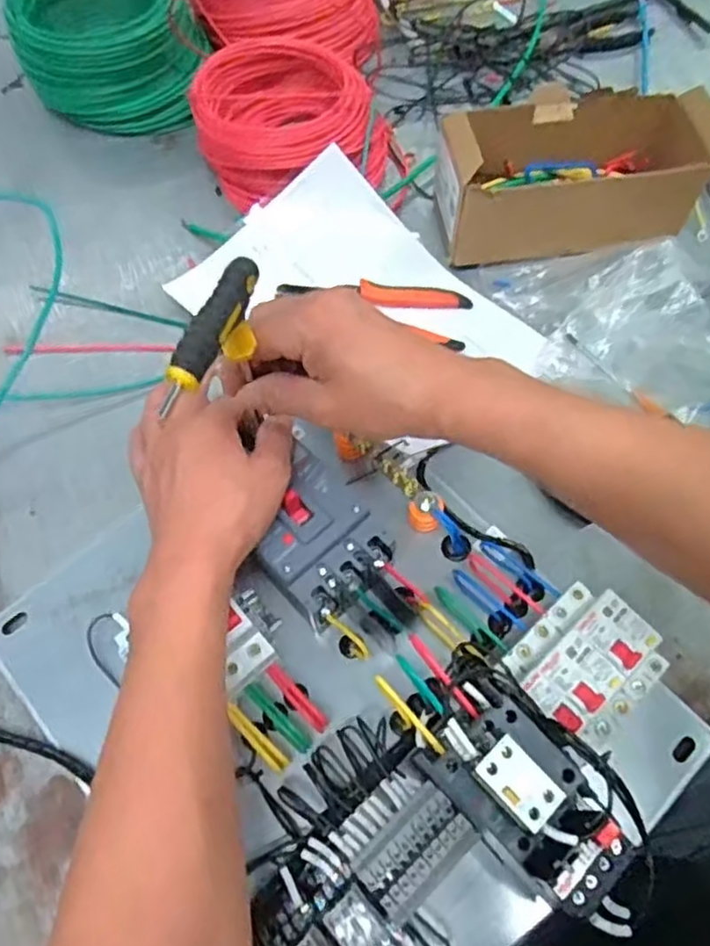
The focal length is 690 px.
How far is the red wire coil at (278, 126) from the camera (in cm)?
67.1
